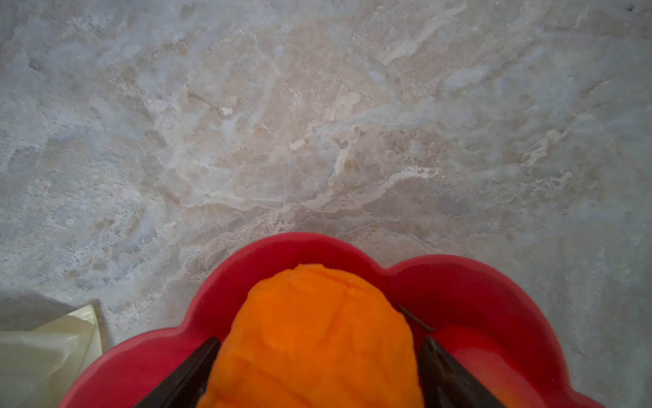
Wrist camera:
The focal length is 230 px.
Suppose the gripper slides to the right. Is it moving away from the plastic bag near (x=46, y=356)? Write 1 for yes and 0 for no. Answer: 1
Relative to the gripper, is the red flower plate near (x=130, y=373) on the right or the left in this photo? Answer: Left
